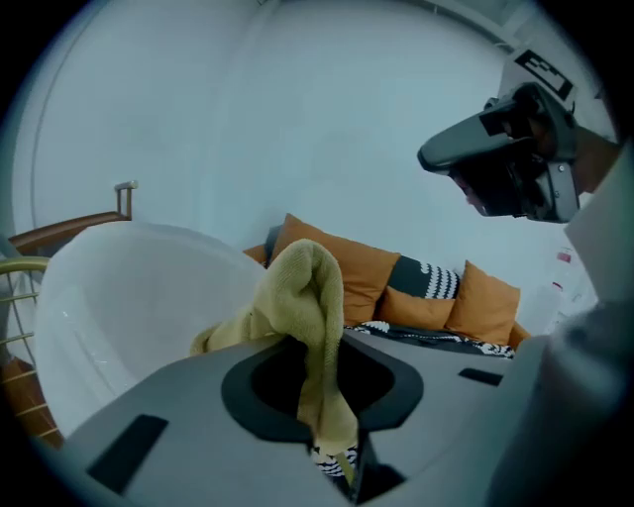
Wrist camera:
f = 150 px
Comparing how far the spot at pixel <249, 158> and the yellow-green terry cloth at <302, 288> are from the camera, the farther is the spot at pixel <249, 158>.
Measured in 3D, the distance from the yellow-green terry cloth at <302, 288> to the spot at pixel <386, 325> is 23.9 inches.
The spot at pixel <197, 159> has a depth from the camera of 29.7 inches.
